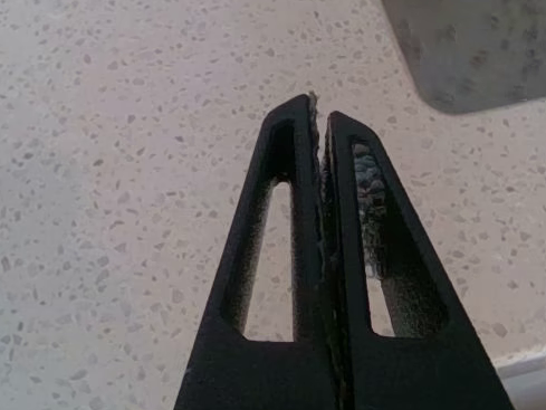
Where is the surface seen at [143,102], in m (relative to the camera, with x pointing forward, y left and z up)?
(0.311, 0.056, 0.045)

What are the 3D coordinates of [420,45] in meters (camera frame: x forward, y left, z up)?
(0.609, -0.123, 0.135)

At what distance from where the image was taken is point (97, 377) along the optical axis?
26.4 centimetres

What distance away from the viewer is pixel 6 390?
262 millimetres

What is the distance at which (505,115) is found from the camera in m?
0.31

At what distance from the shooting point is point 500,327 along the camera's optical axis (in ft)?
0.88

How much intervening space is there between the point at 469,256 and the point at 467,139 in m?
0.05

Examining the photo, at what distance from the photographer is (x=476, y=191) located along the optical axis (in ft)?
0.96

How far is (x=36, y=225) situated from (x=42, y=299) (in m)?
0.03

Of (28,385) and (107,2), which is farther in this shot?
(107,2)

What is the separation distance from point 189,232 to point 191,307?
3.0cm

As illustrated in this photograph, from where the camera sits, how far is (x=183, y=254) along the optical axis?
0.28 m

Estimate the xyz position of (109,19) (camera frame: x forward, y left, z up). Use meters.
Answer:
(0.329, 0.076, 0.086)

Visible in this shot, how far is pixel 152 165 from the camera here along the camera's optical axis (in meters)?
0.30

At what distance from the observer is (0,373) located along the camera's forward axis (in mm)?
265

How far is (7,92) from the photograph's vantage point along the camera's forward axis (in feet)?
1.03

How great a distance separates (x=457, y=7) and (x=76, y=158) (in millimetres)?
434

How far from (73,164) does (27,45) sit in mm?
68

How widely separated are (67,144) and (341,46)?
12.7cm
